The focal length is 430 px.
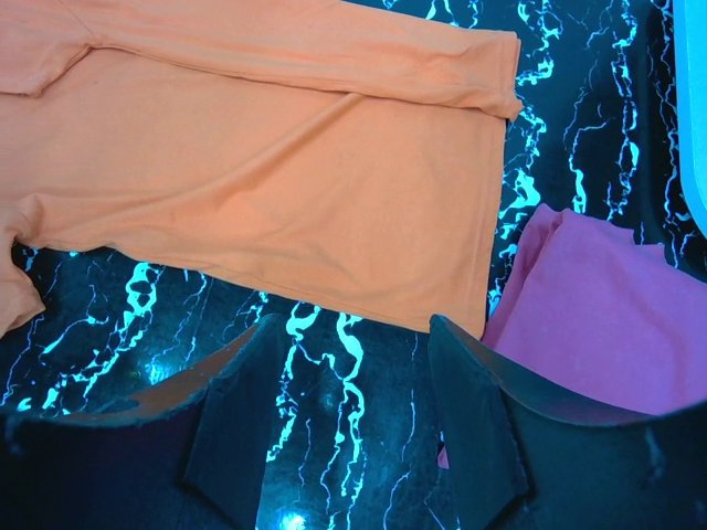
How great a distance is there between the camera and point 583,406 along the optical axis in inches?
2.85

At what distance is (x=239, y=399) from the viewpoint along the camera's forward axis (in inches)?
3.82

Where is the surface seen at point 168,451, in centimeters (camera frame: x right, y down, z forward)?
(-2.8, 2.6, 6.3)

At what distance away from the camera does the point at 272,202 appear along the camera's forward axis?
1.207 feet

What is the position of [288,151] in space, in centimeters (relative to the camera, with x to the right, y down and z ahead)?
(-6.1, -10.4, 38.0)

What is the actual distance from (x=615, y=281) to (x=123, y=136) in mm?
412

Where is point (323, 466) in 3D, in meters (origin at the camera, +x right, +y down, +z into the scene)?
(-0.026, 0.146, 0.320)

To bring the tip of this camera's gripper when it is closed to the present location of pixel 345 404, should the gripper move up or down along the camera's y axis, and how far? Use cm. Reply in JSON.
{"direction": "down", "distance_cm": 8.5}

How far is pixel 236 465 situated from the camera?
0.314 feet

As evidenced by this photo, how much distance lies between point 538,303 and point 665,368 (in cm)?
9.9

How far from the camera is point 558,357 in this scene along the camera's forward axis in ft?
1.010

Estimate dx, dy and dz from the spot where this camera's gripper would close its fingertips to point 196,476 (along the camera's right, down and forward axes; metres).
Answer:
(-0.026, 0.016, -0.077)

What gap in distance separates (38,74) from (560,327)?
1.573ft

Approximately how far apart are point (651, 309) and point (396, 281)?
187 mm

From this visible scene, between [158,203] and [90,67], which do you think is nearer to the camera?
[158,203]

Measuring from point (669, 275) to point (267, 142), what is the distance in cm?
33.4

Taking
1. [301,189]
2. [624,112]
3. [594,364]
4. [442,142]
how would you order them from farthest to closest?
[624,112] > [442,142] > [301,189] > [594,364]

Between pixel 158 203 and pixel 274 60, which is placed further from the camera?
pixel 274 60

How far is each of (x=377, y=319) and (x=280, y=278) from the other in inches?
3.35

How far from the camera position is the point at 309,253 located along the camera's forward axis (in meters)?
0.359

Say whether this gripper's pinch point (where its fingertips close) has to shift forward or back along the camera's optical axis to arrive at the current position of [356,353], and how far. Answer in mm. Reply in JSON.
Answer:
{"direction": "forward", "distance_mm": 196}

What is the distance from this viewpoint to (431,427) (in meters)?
0.336

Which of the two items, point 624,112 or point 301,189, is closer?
point 301,189

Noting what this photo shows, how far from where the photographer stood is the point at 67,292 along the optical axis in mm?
335

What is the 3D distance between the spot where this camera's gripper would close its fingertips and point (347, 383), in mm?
202

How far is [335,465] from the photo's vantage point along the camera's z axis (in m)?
0.321

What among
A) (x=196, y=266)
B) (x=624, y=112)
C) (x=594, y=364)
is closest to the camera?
(x=594, y=364)
